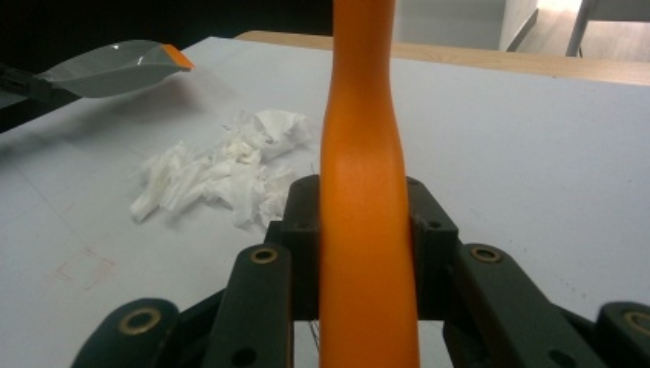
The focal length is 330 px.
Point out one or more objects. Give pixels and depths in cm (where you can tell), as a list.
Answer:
- dustpan (115, 68)
- scraps (218, 174): 28.0 cm

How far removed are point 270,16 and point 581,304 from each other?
877mm

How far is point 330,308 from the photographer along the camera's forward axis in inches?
2.86

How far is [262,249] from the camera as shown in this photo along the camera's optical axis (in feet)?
0.240

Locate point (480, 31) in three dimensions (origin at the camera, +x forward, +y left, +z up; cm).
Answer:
(152.5, -71.9, 70.1)

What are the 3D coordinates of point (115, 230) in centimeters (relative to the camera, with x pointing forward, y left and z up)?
(27.5, 17.3, -3.9)

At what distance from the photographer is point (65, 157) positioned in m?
0.384

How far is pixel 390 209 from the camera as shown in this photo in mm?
81

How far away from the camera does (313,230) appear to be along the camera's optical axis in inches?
3.02

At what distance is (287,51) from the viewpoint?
0.524 metres

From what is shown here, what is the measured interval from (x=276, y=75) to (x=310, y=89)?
0.076m

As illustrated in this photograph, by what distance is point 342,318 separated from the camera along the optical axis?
2.79 inches

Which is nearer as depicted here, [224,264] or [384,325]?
[384,325]

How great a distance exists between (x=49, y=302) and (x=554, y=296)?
318mm

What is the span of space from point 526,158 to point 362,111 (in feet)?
0.736

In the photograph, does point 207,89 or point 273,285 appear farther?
point 207,89

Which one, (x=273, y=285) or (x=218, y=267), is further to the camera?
(x=218, y=267)

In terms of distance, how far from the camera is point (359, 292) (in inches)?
2.85
